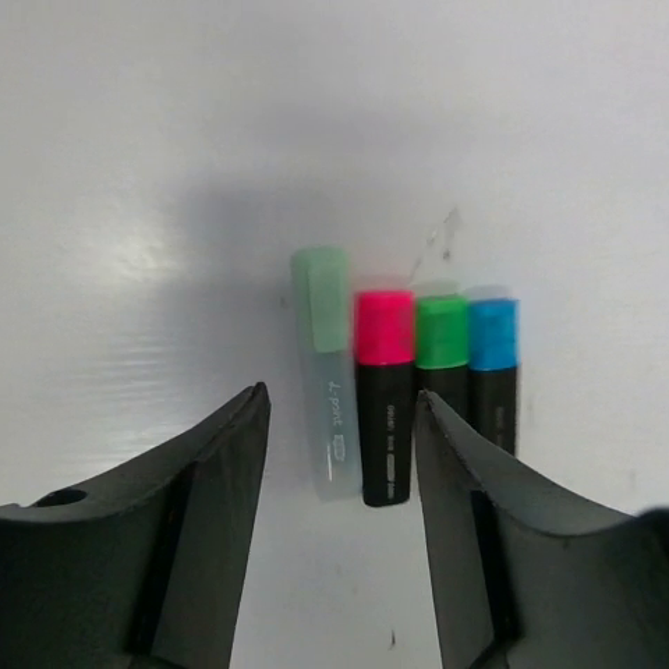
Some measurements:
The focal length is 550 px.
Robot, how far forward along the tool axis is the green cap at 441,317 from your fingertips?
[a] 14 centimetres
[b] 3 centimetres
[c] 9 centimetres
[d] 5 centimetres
c

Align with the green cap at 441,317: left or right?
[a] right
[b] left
a

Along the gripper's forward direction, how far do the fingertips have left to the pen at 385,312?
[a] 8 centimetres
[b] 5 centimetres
a

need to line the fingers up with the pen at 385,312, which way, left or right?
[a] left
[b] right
b

